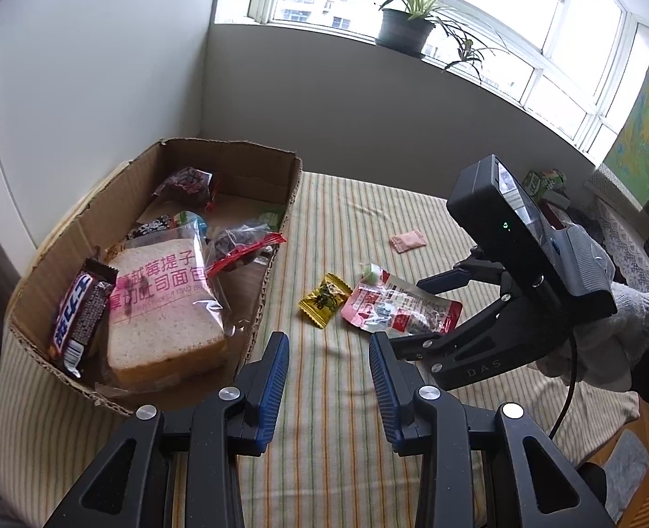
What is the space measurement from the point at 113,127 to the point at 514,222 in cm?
45.9

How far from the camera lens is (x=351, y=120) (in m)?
0.70

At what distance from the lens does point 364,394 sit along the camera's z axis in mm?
187

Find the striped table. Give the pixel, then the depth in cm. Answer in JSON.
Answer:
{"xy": [335, 444], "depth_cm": 15.7}

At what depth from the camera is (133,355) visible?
0.427 ft

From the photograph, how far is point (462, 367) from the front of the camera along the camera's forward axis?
0.14 meters

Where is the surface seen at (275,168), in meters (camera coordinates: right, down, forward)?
(-0.051, -0.100, 0.283)

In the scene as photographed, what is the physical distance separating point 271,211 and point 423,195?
9.32 inches

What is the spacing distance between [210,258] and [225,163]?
0.493 feet

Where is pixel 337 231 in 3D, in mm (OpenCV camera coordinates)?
(14, -35, 302)

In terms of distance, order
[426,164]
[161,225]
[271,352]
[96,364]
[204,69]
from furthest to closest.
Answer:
[426,164] → [204,69] → [161,225] → [96,364] → [271,352]

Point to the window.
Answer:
[473, 15]

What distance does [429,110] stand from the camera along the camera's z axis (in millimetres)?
680

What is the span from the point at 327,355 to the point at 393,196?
0.25 m

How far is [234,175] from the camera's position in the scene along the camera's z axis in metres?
0.29

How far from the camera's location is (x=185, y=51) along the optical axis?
0.42 meters

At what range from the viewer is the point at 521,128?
693 mm

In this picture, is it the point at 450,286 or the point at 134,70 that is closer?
the point at 450,286

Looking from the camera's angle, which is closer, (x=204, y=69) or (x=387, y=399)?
(x=387, y=399)
